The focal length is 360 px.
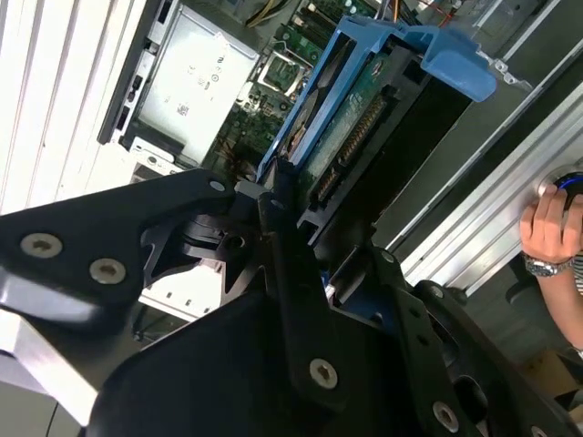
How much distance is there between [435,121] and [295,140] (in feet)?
0.27

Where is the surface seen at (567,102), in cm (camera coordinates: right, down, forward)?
(39.0, -16.1, 50.2)

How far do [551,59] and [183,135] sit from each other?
0.36m

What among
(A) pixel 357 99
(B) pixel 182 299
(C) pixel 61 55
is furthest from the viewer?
(B) pixel 182 299

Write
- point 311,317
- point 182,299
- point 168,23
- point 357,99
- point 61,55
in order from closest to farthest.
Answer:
point 311,317
point 357,99
point 168,23
point 61,55
point 182,299

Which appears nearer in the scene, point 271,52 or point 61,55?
point 271,52

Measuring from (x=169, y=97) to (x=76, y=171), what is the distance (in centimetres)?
31.6

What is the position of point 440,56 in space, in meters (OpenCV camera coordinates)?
(0.041, -0.043, 0.097)

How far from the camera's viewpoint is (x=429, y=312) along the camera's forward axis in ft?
0.36

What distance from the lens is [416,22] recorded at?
15.37 inches

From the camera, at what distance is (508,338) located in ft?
6.60

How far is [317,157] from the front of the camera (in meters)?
0.14

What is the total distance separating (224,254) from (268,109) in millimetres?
406

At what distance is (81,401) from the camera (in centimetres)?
6.0

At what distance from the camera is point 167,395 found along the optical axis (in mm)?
56

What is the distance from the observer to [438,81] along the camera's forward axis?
107mm

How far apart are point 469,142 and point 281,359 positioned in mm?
400

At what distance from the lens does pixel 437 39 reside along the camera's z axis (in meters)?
0.10

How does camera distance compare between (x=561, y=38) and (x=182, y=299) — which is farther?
(x=182, y=299)

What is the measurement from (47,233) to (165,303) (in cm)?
70.1

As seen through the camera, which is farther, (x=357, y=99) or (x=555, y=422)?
(x=357, y=99)

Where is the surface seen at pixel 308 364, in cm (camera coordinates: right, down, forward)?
(0.3, 2.6, 6.5)

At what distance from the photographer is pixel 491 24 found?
0.45 metres
